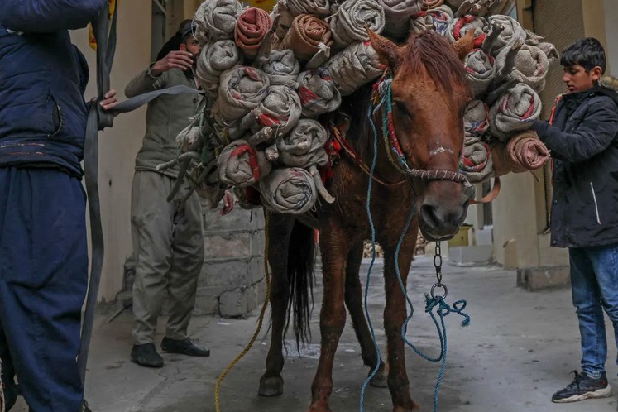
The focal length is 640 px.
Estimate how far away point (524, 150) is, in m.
2.871
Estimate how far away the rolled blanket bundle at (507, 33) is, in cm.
299.8
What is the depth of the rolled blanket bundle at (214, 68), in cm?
287.7
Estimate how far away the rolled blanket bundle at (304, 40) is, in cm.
289.6
